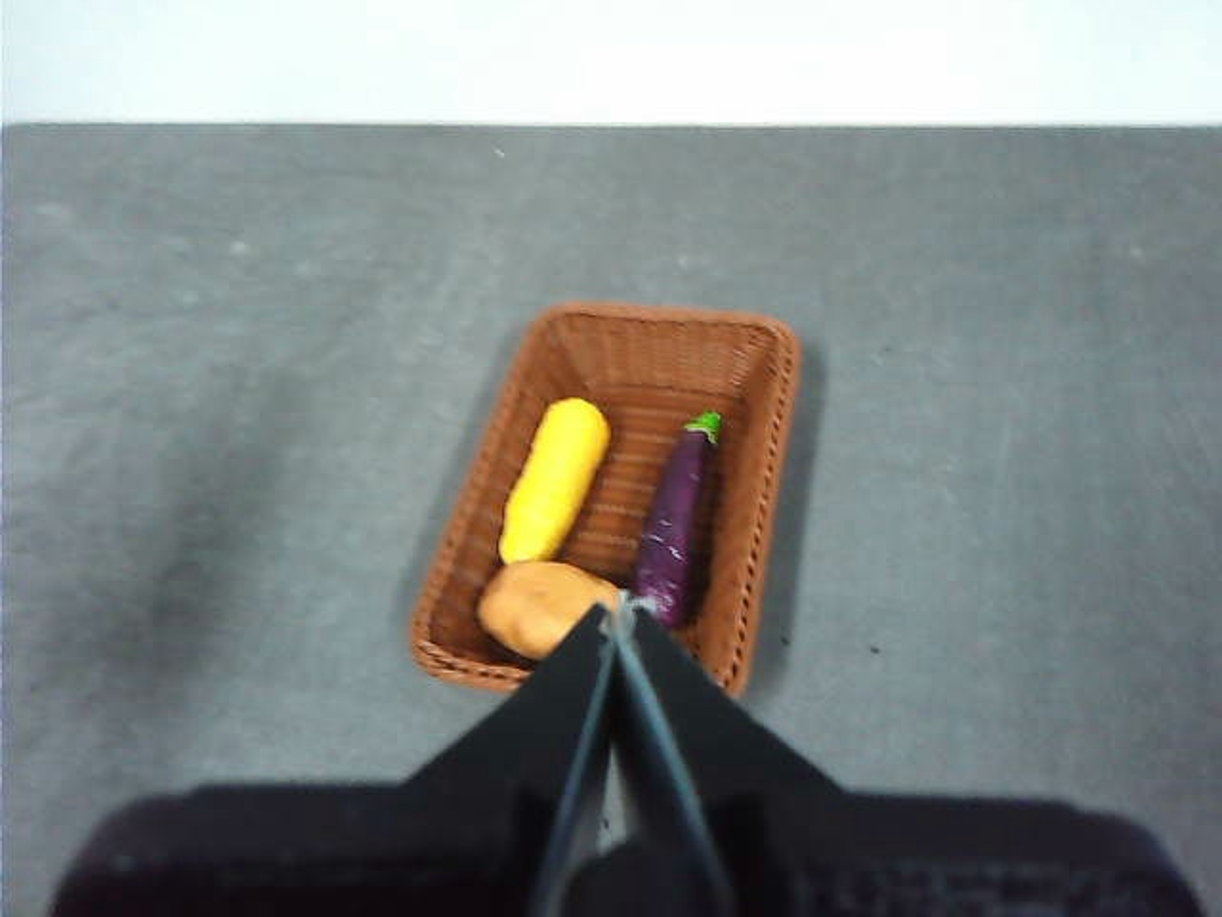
Q: Give your best guess for how wide the yellow corn cob @ x=569, y=438 is.
A: I'd estimate 43 millimetres.
Q: Say which is more distant from the camera: the basket @ x=655, y=363 or the potato @ x=531, y=602.
A: The basket is further.
Q: What is the distance between the camera and the yellow corn cob @ x=569, y=438?
A: 562 millimetres or so.
